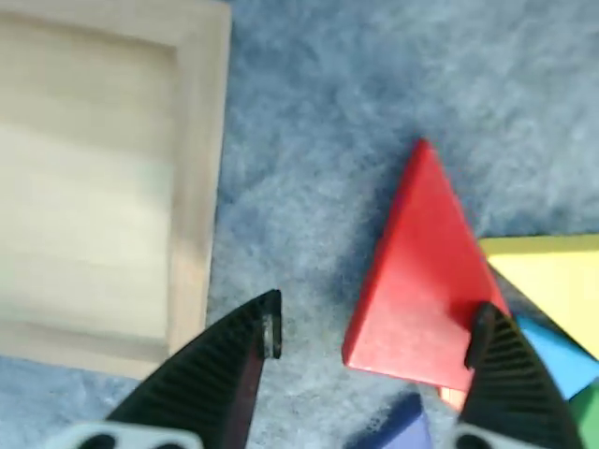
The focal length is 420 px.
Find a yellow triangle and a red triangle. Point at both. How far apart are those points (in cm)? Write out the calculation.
Yellow triangle: at (554, 270), depth ~ 10.5 cm
Red triangle: at (429, 278), depth ~ 10.7 cm
Gap in the image plane ~ 3.0 cm
Depth gap = 10.7 - 10.5 = 0.2 cm
Total distance = sqrt(gap in the image plane**2 + depth gap**2) = sqrt(3.0**2 + 0.2**2) = 3.0 cm
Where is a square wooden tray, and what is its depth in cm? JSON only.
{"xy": [113, 84], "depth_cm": 9.0}
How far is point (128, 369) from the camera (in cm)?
13.6
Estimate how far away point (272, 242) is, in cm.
11.3
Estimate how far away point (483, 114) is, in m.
0.089
